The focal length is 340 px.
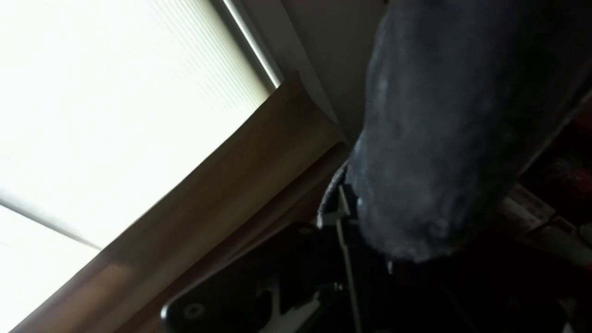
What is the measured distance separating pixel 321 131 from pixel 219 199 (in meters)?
0.431

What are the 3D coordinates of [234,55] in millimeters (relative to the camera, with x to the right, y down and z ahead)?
(-203, -361, 1085)

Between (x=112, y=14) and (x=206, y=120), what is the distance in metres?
0.394

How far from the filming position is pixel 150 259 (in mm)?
1254

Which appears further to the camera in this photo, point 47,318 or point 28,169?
point 47,318

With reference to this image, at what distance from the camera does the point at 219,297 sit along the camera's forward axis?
3.45 inches

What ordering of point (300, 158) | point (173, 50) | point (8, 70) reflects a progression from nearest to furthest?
point (8, 70)
point (173, 50)
point (300, 158)

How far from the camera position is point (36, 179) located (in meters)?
0.969

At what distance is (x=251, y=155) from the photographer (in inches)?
45.49

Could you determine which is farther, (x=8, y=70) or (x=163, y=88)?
(x=163, y=88)

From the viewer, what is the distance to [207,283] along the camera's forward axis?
9.3 cm

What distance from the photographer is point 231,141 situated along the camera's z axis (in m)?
1.125

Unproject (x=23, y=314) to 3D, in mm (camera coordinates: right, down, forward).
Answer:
(-972, 519, 1206)

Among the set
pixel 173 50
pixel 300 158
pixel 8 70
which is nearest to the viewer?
pixel 8 70

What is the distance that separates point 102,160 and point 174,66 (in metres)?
0.358

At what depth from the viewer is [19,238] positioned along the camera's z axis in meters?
1.056

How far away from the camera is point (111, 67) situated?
93.2 centimetres

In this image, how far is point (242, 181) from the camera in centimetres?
118.6

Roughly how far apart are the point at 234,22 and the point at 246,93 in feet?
0.742

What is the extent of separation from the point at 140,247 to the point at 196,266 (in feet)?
0.745

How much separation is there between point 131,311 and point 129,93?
0.851 metres

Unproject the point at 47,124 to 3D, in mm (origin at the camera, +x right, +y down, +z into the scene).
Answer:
(-675, -118, 916)

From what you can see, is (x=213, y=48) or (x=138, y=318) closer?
(x=213, y=48)
